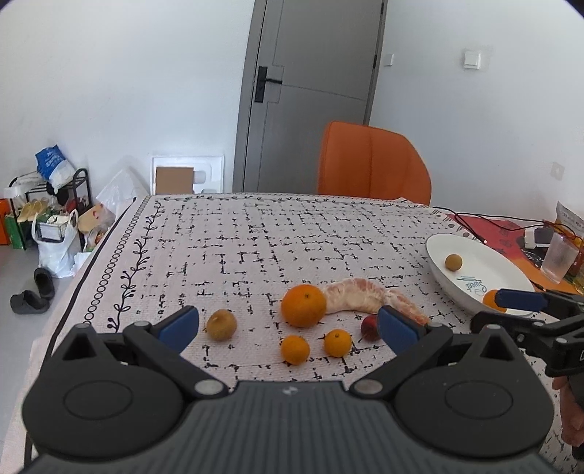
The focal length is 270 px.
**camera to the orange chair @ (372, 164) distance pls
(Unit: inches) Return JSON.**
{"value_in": 34.7}

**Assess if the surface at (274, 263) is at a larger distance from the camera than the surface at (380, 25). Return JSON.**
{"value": false}

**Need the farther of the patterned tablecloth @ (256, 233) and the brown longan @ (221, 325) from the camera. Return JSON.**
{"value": "patterned tablecloth"}

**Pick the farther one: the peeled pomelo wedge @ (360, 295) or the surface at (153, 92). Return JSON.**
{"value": "surface at (153, 92)"}

